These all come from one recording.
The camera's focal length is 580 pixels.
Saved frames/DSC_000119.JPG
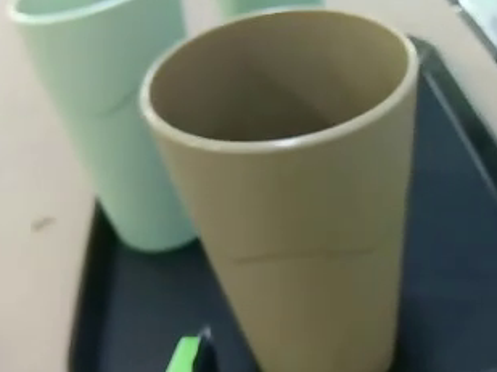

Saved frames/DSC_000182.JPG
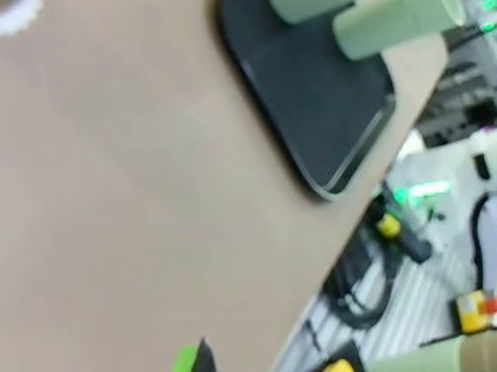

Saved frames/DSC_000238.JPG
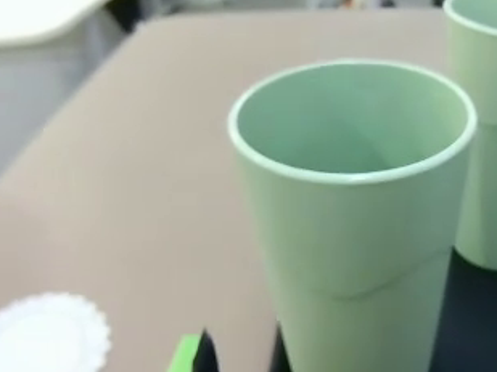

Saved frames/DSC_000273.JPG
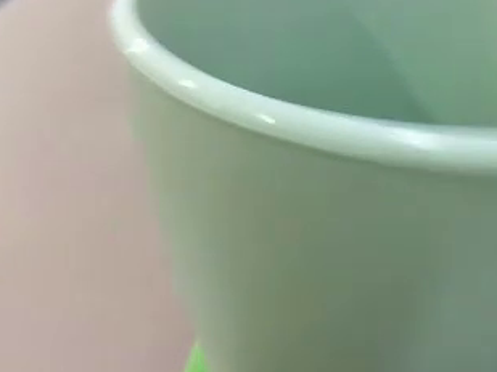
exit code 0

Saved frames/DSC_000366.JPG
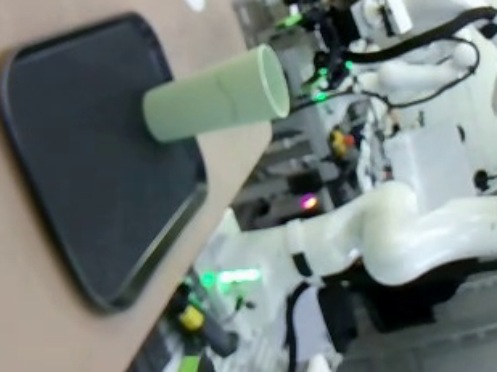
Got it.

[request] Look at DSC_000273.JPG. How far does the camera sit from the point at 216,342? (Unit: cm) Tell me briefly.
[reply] Estimated at 8.2 centimeters.
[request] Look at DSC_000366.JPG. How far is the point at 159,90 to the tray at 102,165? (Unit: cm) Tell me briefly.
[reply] 14.8 centimeters or so.
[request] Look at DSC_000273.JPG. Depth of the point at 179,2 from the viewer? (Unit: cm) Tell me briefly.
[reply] 8.9 centimeters.
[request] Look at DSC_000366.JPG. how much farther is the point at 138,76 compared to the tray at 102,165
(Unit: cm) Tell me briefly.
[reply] By about 11.5 centimeters.
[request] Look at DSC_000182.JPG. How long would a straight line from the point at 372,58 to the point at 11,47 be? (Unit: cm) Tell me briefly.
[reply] My estimate is 58.1 centimeters.
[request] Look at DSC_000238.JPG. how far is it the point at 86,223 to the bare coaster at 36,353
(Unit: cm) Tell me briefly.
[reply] Roughly 12.9 centimeters.
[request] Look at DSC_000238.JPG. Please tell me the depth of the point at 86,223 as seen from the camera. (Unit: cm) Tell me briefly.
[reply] Its depth is about 44.5 centimeters.
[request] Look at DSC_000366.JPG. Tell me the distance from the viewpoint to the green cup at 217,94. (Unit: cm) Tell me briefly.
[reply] It's roughly 65.6 centimeters from the lens.
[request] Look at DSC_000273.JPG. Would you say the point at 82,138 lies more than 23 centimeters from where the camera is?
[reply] yes
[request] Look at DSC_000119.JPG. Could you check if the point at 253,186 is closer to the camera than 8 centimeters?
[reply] no
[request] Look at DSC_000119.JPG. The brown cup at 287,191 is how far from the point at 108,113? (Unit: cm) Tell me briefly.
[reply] About 14.8 centimeters, straight-line.
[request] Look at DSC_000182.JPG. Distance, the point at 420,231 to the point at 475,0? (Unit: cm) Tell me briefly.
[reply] Looks like 177.4 centimeters.
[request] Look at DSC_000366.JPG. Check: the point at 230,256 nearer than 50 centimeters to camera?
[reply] no
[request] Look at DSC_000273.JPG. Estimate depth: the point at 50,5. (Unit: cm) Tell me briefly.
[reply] 53.3 centimeters from the camera.
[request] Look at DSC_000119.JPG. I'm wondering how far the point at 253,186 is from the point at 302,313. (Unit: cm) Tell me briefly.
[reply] 6.4 centimeters or so.
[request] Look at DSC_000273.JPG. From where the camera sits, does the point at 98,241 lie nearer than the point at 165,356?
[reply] no
